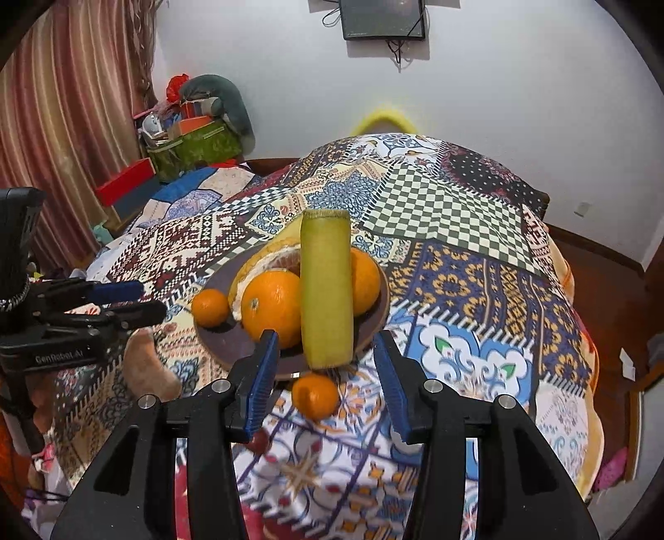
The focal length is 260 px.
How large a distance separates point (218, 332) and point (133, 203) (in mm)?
1032

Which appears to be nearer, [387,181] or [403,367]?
[403,367]

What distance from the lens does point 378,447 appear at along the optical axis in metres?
0.142

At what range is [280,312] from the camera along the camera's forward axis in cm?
18.1

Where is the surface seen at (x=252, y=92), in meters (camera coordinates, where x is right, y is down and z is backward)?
(-0.452, -1.147, -1.263)

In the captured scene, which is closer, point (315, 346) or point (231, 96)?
point (315, 346)

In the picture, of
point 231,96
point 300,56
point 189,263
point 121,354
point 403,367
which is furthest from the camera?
point 231,96

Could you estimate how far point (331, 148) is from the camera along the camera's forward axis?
0.555 metres

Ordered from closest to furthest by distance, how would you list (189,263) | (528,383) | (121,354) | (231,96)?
(528,383) → (121,354) → (189,263) → (231,96)

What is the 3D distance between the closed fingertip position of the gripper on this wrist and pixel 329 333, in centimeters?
3.7

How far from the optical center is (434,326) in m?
0.210

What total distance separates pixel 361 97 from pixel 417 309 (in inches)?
51.67

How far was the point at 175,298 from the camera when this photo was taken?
26.7cm

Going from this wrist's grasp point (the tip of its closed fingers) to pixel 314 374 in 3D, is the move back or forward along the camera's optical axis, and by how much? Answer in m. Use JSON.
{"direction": "forward", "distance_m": 0.047}

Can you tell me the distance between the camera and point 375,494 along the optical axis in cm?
11.9

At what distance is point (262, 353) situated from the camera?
0.097 meters

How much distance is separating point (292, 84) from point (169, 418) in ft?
5.206

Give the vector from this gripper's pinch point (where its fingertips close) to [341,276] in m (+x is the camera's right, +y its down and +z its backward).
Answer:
(0.010, -0.036, -0.041)

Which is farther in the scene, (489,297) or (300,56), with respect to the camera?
(300,56)

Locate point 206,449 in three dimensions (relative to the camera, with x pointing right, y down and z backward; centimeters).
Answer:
(-3.0, 4.4, -4.9)

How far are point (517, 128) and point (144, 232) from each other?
4.991ft

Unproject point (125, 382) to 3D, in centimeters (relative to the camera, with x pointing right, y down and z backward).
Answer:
(-18.7, 10.0, -17.1)

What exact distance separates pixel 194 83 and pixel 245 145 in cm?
61.1

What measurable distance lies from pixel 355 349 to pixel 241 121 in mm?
1659

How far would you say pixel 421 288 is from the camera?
25.0 cm

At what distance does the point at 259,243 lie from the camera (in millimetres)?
355

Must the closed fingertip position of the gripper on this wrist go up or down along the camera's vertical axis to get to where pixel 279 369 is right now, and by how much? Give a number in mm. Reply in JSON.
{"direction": "down", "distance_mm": 35}
